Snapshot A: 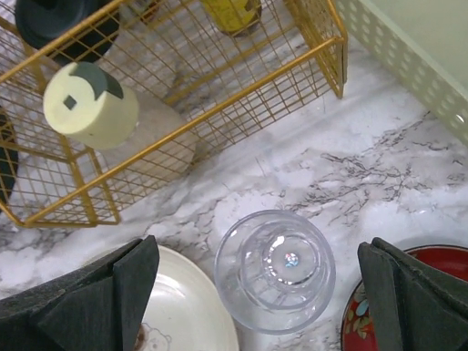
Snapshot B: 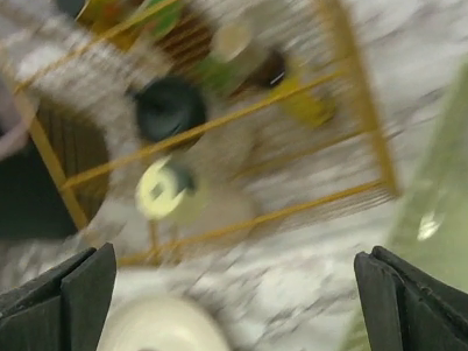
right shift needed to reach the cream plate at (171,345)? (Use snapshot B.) no
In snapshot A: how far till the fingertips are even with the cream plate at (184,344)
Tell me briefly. Around 3.3cm forward.
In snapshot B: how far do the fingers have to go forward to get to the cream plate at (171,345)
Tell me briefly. About 11.7cm, forward only.
